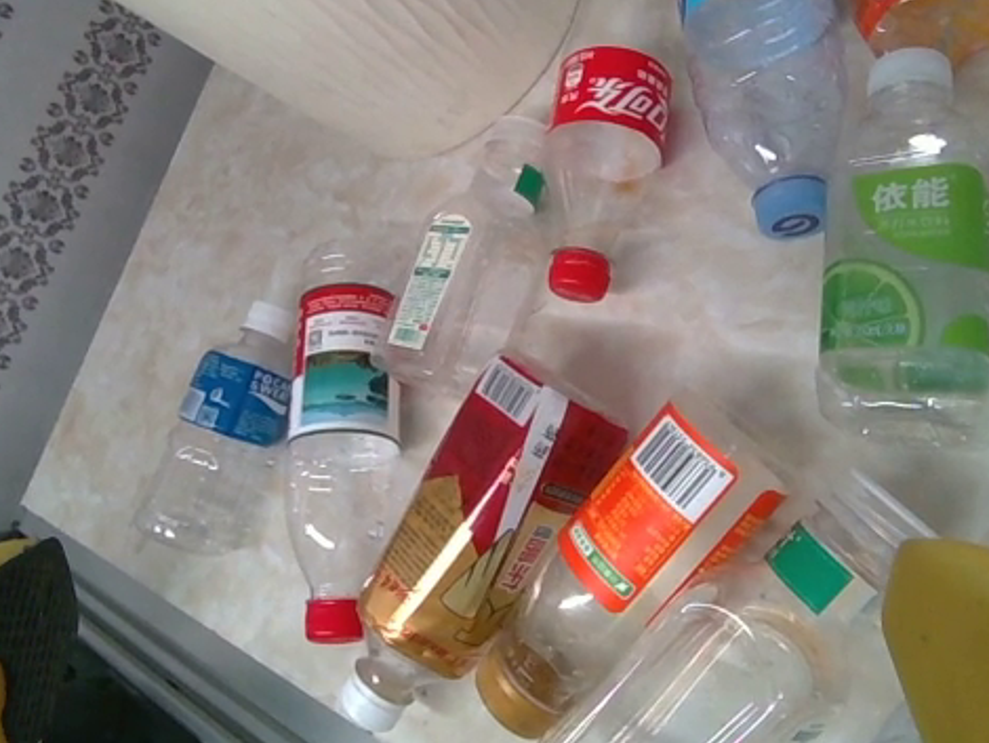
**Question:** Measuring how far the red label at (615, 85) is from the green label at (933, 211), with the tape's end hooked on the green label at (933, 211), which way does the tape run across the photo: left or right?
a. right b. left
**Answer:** b.

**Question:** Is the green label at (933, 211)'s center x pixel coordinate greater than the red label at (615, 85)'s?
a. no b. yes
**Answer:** b.

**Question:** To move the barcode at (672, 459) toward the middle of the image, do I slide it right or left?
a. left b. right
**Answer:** a.

